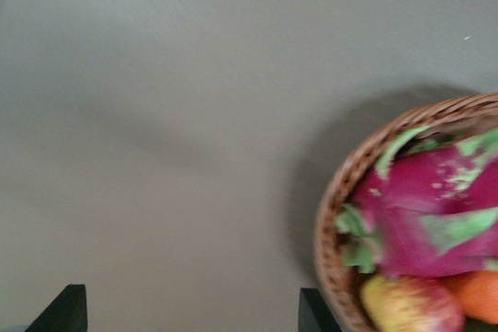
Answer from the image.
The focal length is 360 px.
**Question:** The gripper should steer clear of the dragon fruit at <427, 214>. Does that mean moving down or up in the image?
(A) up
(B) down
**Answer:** B

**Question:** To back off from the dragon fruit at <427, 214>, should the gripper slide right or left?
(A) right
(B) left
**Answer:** B

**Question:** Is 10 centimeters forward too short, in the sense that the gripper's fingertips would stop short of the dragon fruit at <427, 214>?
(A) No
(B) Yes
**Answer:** A

